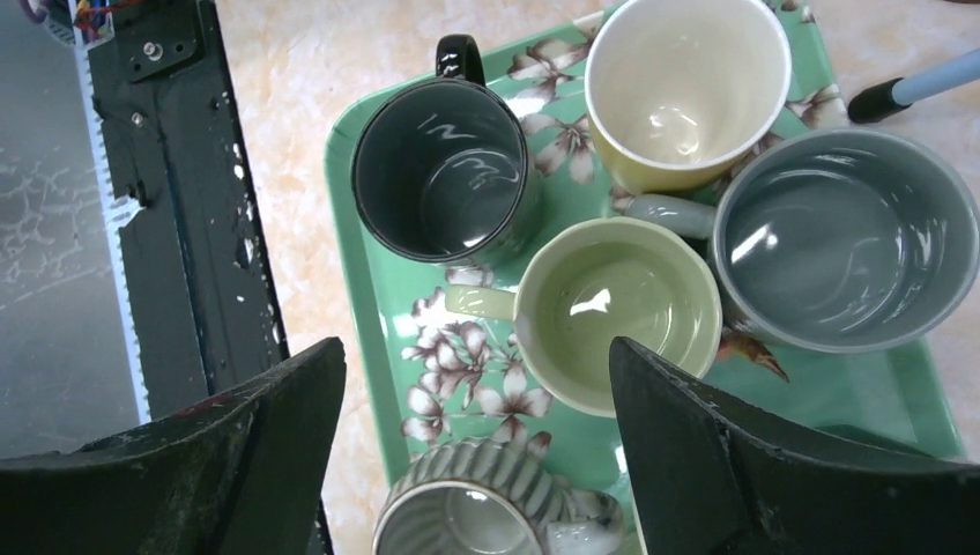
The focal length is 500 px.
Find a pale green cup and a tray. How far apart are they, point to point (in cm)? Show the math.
Pale green cup: at (617, 280), depth ~ 29.6 cm
Tray: at (451, 384), depth ~ 32.1 cm
Gap in the image plane ~ 12.1 cm
Depth gap = 32.1 - 29.6 = 2.5 cm
Total distance = sqrt(gap in the image plane**2 + depth gap**2) = sqrt(12.1**2 + 2.5**2) = 12.4 cm
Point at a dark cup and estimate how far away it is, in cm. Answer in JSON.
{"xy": [447, 187], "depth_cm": 31.9}
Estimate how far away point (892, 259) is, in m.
0.233
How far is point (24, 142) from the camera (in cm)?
41.5
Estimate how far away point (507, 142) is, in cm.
28.3
